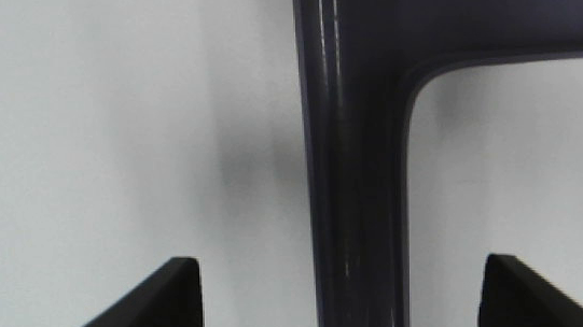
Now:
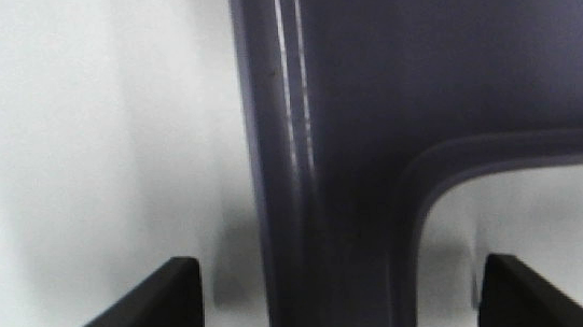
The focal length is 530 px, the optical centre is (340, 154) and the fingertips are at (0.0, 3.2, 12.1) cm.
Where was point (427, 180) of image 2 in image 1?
[416, 76]
